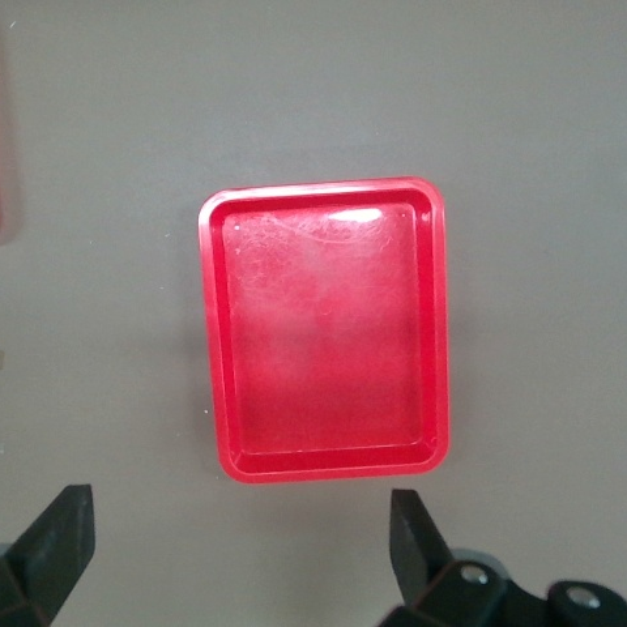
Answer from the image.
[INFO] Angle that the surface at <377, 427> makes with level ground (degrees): 1
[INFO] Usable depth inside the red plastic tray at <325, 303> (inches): 1.2
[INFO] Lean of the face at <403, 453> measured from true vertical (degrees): 30
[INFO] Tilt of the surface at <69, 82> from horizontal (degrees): 0
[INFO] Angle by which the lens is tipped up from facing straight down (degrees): 8
